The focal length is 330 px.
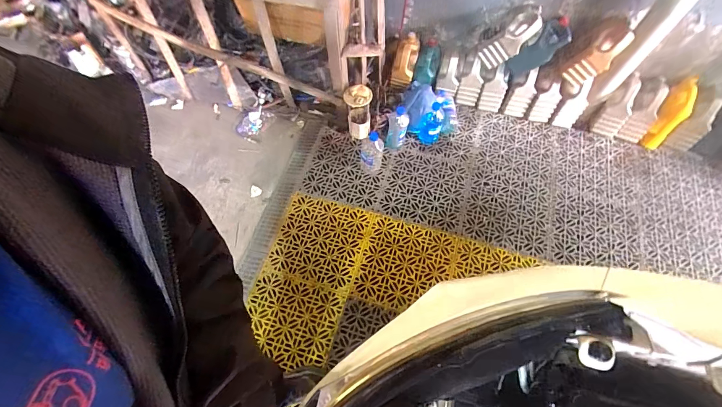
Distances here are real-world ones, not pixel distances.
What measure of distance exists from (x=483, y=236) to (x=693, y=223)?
42.30 inches

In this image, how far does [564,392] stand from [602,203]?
1.441 meters

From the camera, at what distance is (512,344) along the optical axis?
0.508 metres

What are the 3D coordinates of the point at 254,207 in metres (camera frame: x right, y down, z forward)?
(-0.514, 0.017, 1.574)

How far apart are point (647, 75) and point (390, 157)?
158.3 centimetres

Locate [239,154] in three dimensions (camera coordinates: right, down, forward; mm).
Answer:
(-620, -250, 1672)

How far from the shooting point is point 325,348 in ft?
4.180

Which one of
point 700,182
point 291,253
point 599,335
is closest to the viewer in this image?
point 599,335

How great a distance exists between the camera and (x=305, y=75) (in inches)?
64.52

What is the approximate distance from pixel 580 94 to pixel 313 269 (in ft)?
5.514

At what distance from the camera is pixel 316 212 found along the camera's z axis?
1.522 m

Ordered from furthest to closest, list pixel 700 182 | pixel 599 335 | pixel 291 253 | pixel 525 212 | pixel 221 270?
pixel 700 182 → pixel 525 212 → pixel 291 253 → pixel 599 335 → pixel 221 270

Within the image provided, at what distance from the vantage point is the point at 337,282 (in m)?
1.395

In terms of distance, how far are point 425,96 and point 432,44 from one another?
46.3 centimetres

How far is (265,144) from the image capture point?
71.20 inches

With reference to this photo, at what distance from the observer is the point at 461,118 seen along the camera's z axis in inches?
74.04

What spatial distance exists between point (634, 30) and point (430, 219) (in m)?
1.355

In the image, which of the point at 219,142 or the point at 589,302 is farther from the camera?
the point at 219,142

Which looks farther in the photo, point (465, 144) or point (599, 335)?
point (465, 144)

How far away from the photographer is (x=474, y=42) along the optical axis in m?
1.980

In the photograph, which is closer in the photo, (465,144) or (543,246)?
(543,246)

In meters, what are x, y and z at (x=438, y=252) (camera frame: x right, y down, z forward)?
(0.348, 0.216, 1.459)

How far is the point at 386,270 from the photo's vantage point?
1.421 meters
